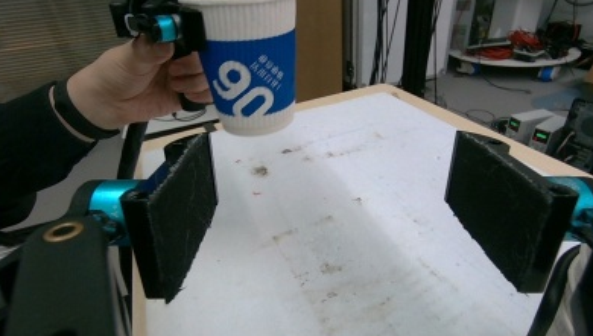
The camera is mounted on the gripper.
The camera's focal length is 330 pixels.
Question: Where in the image do you see the stained mat, and how far from the camera (in cm)?
Answer: (x=348, y=239), 36.3cm

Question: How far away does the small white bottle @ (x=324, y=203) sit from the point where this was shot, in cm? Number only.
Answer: Not in frame.

